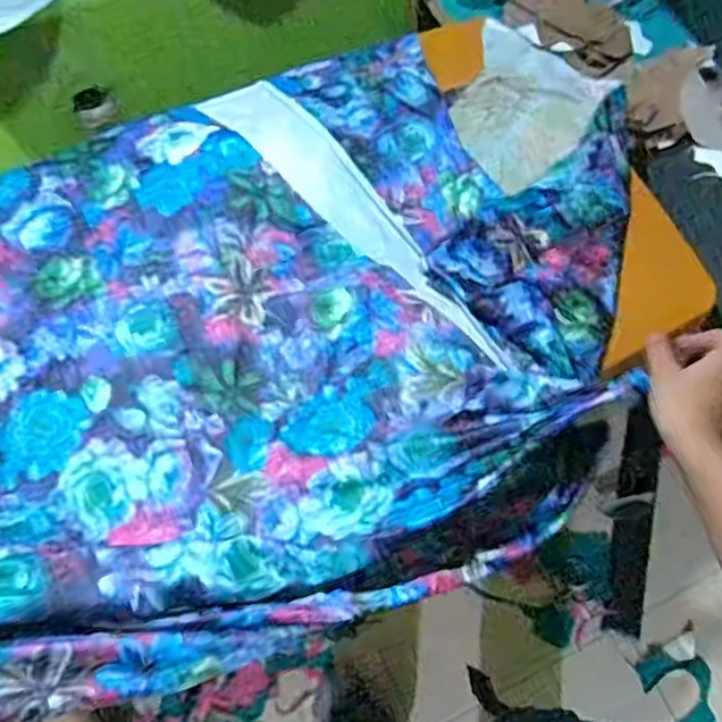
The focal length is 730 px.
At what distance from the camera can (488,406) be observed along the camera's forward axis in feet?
2.08

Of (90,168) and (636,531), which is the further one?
(636,531)

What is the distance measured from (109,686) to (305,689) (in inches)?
32.73

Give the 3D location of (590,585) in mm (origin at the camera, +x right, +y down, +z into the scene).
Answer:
(414, 404, 1265)

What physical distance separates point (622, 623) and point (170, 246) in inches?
39.19

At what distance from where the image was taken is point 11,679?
455mm

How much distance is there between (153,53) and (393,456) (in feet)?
2.85

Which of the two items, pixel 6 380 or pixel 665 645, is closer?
pixel 6 380

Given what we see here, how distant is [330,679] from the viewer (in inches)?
48.54

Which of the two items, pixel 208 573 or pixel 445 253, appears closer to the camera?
pixel 208 573

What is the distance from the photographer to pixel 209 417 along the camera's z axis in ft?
2.18

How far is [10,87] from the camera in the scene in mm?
1168

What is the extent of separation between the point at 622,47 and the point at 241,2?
0.58 metres

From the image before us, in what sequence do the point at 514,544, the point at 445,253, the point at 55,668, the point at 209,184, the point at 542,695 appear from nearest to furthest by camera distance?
the point at 55,668 < the point at 514,544 < the point at 445,253 < the point at 209,184 < the point at 542,695

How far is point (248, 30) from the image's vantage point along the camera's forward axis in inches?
47.22

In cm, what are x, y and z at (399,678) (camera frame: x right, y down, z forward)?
(6.8, 54.8, 124.3)

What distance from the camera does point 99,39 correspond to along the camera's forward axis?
3.806 ft

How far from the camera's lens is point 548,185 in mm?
768

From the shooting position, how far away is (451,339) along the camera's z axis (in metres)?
0.65

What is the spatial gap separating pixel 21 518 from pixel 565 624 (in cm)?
95.5

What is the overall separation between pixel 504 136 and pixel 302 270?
28.5 cm

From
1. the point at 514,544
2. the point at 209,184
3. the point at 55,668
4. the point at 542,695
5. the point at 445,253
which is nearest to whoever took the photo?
the point at 55,668

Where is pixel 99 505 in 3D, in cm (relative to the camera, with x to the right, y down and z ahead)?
(-21.5, 12.1, 63.3)
